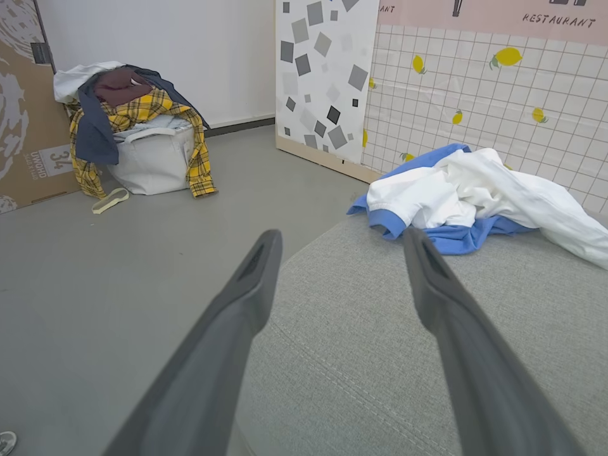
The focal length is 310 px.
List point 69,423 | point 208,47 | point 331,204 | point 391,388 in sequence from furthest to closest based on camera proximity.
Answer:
point 208,47, point 331,204, point 69,423, point 391,388

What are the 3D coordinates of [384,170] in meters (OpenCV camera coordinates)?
(0.337, -0.244, 1.269)

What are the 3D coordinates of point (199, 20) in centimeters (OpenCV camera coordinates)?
(-51.1, -102.0, 150.2)

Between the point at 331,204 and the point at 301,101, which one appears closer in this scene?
the point at 331,204

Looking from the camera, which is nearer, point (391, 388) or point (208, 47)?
point (391, 388)

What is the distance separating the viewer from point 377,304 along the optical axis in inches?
12.16

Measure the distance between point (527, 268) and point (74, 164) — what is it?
1.390 meters

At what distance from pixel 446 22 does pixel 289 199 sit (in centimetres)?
81.1

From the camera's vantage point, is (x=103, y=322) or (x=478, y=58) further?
(x=478, y=58)

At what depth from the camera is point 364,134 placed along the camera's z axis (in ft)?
4.152

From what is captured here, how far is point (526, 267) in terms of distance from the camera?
331 millimetres

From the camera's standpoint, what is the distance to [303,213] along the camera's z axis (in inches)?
45.47

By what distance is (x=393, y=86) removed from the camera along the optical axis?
1.101 metres

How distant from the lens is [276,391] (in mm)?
262

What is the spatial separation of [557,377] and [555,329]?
51mm

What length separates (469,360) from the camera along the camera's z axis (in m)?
0.061

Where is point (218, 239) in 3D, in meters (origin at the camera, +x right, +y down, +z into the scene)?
(-0.273, 0.033, 1.027)

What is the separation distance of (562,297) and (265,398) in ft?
1.001

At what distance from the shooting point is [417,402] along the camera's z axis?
23.6 cm

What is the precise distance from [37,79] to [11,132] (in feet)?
0.655

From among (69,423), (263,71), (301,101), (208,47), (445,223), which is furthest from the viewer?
(263,71)

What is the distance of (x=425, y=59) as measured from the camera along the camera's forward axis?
0.989m

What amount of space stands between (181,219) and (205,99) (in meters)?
0.914
